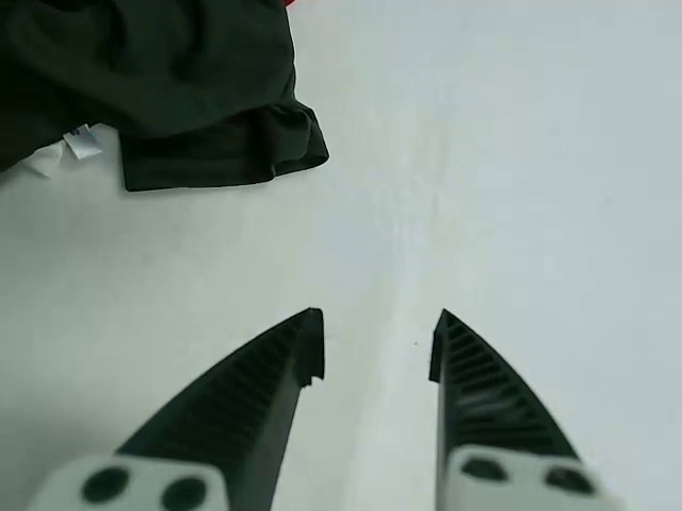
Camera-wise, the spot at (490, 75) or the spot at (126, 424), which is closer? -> The spot at (126, 424), I think.
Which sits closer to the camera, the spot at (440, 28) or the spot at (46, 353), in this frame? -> The closer one is the spot at (46, 353).
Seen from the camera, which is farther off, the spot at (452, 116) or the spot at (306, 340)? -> Probably the spot at (452, 116).
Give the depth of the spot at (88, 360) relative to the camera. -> About 22.6 centimetres.
